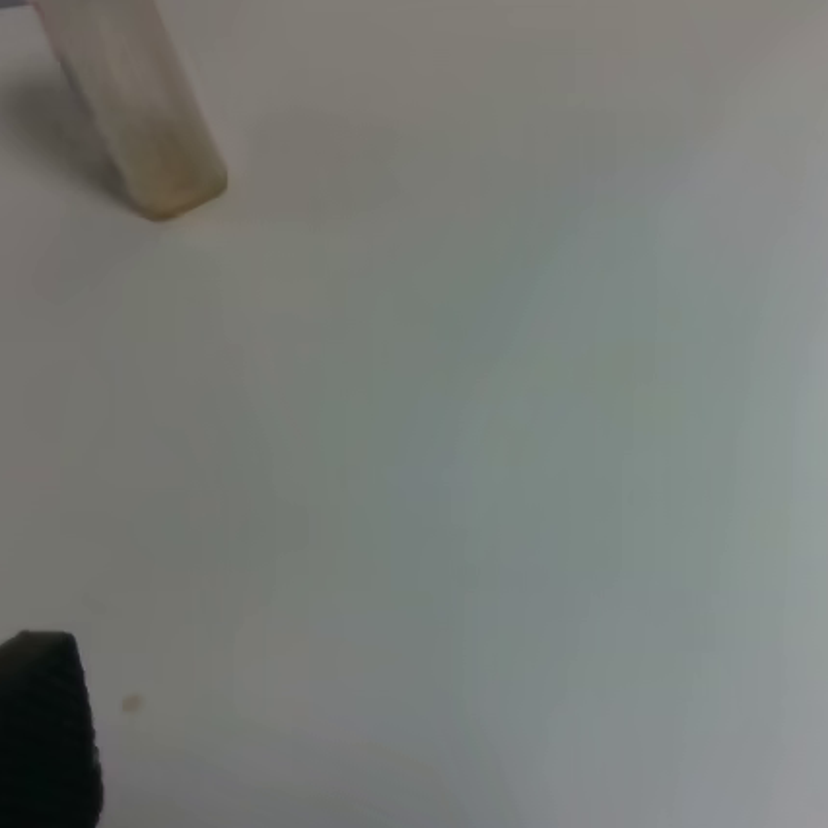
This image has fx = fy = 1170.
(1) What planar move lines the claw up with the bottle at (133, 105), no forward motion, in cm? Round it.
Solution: left 17, up 2
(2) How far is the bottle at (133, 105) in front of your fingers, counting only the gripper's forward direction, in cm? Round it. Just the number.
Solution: 38
